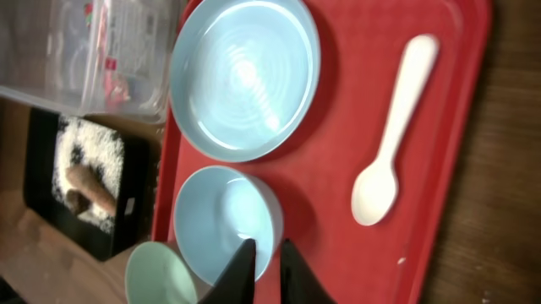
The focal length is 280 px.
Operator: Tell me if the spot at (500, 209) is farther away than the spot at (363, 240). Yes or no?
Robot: no
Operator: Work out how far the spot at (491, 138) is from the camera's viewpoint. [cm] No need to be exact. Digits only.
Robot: 20
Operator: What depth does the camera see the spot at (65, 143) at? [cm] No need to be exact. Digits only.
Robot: 48
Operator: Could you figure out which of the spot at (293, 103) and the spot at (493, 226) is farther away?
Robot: spot at (293, 103)
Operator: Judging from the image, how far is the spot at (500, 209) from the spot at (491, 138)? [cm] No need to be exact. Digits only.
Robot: 5
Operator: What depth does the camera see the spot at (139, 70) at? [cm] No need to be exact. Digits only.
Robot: 32
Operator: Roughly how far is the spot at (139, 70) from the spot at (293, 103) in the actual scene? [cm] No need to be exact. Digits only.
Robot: 19
